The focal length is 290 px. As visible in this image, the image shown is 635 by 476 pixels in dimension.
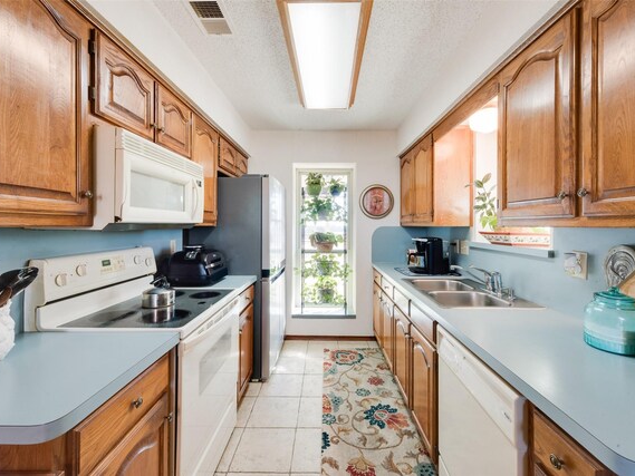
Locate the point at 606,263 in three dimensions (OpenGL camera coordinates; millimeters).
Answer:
(1170, -104, -1167)

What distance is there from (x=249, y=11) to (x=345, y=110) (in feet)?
4.55

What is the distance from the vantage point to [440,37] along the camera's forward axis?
1.71 m

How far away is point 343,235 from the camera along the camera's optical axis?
359 cm

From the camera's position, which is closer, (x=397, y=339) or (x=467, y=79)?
(x=467, y=79)

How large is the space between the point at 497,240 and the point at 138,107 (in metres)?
2.26

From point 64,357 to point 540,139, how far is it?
1.89 metres

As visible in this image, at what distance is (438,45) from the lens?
1.79 meters

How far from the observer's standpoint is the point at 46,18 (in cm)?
99

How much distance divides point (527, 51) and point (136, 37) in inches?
68.4

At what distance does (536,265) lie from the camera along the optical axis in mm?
1590

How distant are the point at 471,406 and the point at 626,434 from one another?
1.87ft

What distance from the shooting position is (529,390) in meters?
0.78

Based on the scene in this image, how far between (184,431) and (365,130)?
3.13 metres

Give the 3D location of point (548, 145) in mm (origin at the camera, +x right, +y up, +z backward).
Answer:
(897, 359, -1124)

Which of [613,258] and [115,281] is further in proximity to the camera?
[115,281]

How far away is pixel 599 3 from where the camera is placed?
91cm

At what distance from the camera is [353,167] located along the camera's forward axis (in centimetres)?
342

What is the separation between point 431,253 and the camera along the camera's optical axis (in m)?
2.50

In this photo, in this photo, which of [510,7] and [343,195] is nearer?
[510,7]

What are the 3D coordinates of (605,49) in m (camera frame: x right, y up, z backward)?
(0.89, 0.59, -0.90)

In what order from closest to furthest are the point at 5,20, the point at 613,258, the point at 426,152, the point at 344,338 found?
the point at 5,20 → the point at 613,258 → the point at 426,152 → the point at 344,338

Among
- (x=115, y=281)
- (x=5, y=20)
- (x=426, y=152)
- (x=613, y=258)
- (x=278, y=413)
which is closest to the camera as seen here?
(x=5, y=20)
